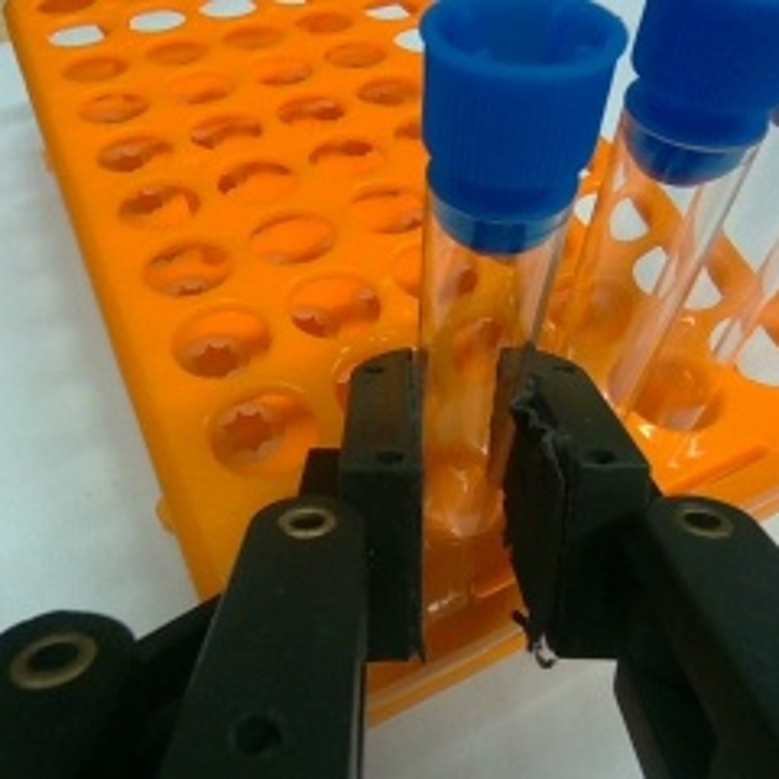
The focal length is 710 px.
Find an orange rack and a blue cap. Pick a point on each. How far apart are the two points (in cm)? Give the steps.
Orange rack: at (225, 108), depth ≈ 18.1 cm
Blue cap: at (514, 43), depth ≈ 5.2 cm
Gap across the image ≈ 7.0 cm
Depth gap = 18.1 − 5.2 = 12.9 cm
Straight-line distance = √(gap across the image² + depth gap²) = √(7.0² + 12.9²) = 14.7 cm
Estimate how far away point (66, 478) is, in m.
0.17
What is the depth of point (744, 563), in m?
0.07
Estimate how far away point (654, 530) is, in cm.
7.1
